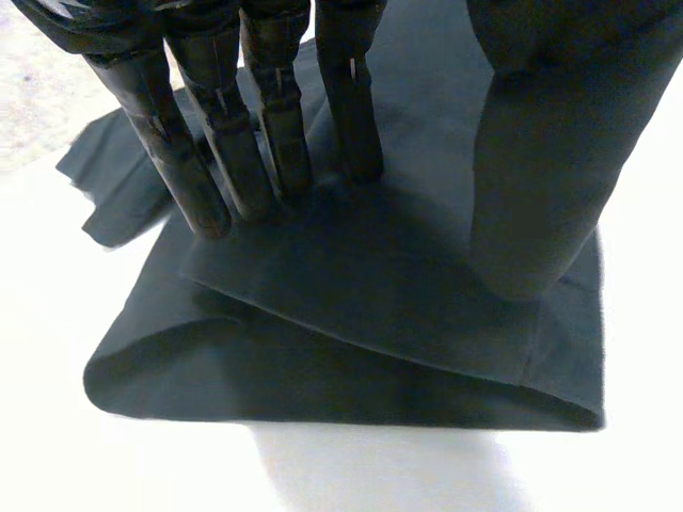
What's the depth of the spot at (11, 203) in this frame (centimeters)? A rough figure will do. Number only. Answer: 47
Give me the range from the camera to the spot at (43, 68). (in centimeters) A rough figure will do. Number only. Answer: 60
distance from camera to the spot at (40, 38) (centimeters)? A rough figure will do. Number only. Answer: 58
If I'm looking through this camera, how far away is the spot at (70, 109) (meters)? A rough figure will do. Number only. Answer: 0.63
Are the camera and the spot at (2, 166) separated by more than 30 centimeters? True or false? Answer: True.
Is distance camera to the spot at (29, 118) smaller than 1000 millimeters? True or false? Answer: True.
